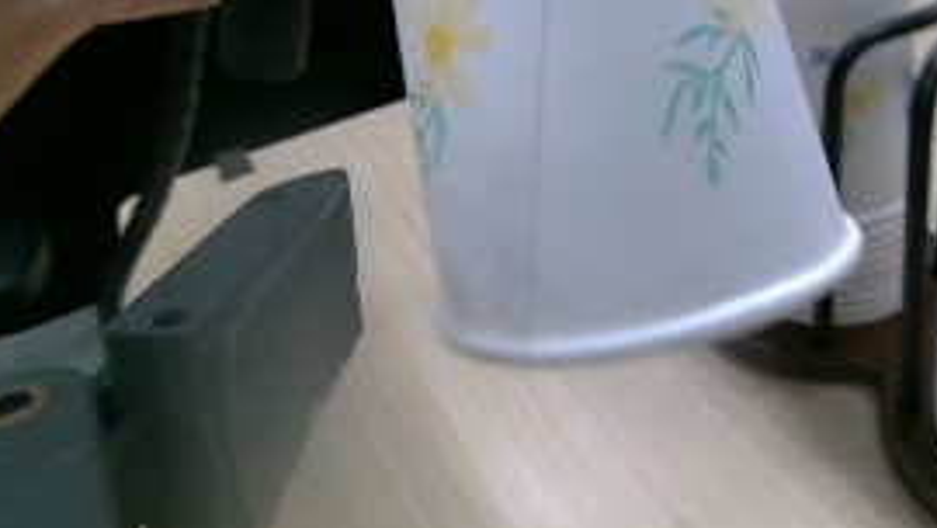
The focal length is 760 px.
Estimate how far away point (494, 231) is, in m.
0.106
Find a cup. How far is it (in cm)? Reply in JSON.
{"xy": [640, 224], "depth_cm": 10.4}
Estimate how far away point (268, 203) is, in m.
0.088
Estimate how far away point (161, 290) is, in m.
0.069
